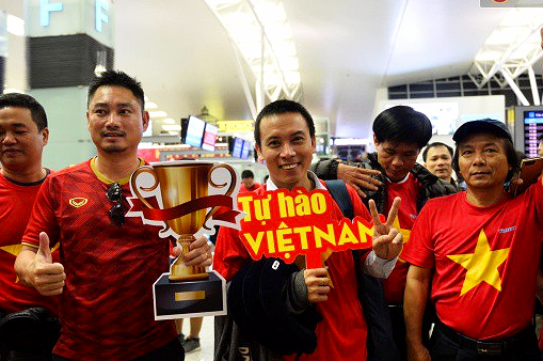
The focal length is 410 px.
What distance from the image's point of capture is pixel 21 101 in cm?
144

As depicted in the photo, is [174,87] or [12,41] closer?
[12,41]

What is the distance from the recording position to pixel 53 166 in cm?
252

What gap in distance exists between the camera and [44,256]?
1.06m

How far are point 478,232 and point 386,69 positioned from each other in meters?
11.3

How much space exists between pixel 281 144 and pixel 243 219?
29 centimetres

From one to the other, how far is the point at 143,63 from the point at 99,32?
26.1ft

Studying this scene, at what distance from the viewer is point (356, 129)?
76.2ft

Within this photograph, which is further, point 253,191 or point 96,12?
point 96,12

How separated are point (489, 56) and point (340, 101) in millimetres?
6241

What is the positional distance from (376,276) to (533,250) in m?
0.59

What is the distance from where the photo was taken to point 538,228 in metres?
1.40

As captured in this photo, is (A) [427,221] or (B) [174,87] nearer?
(A) [427,221]

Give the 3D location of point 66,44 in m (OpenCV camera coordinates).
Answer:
(-1.15, -0.76, 2.28)

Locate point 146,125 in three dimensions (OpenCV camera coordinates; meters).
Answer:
(-0.40, -0.18, 1.31)

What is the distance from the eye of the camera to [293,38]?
9.87m

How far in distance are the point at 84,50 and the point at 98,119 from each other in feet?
4.06

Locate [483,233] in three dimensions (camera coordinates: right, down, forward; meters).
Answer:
(0.74, 0.18, 1.42)

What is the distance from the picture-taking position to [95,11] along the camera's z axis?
2303 mm

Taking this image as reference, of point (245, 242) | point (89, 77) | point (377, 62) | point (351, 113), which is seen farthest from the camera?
point (351, 113)

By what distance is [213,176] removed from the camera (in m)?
0.94

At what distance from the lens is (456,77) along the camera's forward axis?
14.1 meters

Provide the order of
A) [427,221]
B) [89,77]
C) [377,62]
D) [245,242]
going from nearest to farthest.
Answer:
[245,242] → [427,221] → [89,77] → [377,62]
